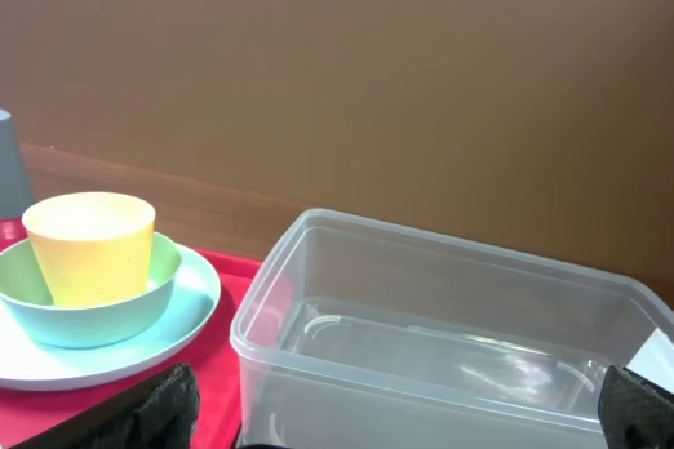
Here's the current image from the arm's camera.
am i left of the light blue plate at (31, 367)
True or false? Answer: False
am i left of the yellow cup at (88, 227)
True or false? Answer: False
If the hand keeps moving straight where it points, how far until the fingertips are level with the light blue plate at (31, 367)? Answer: About 137 mm
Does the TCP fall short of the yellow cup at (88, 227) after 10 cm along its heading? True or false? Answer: True
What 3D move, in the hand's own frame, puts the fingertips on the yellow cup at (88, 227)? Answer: 213 mm left, 44 mm down, 185 mm forward
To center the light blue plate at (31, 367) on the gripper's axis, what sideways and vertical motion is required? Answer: 242 mm left, 123 mm down
